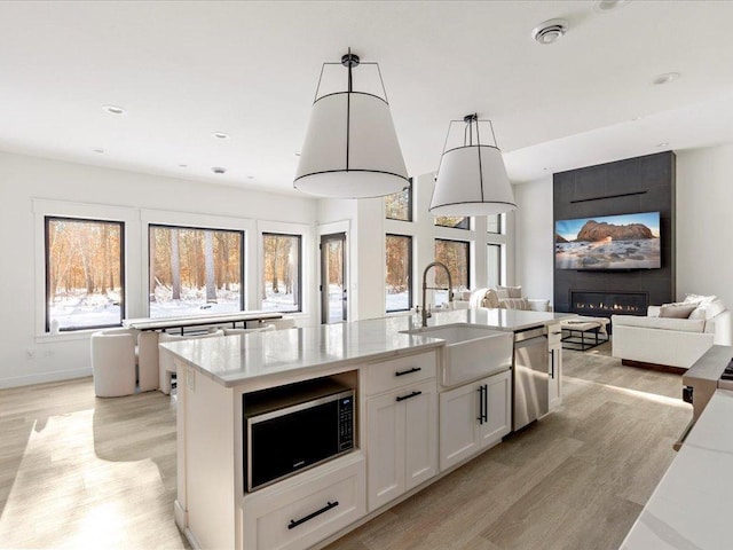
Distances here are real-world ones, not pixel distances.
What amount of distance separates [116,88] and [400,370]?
2904mm

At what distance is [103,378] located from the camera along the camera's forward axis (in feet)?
13.4

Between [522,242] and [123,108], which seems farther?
[522,242]

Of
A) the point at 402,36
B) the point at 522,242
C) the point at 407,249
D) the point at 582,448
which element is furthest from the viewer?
the point at 522,242

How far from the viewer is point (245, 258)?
6.30 meters

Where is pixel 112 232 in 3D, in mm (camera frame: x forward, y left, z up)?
(5188, 3395, 575)

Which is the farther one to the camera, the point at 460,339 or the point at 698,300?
the point at 698,300

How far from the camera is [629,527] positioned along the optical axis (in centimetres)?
196

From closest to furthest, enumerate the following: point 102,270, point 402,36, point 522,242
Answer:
point 402,36 < point 102,270 < point 522,242

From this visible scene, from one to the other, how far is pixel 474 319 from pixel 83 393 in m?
4.25

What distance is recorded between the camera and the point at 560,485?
238 centimetres

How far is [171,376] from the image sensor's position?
14.3 feet

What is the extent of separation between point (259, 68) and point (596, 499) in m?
3.40

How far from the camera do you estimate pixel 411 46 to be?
2387mm

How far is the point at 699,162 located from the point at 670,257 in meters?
1.81

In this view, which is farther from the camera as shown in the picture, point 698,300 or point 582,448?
point 698,300

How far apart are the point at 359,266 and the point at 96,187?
3.71 m

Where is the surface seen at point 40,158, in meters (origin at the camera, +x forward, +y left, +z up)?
(4.67, 3.92, 1.40)

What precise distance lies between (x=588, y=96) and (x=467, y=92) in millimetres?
1001

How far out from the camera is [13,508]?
2170mm

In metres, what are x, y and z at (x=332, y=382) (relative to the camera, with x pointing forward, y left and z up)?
(2.04, 0.18, -0.56)

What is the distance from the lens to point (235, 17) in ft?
6.92

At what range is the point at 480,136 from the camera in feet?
13.2
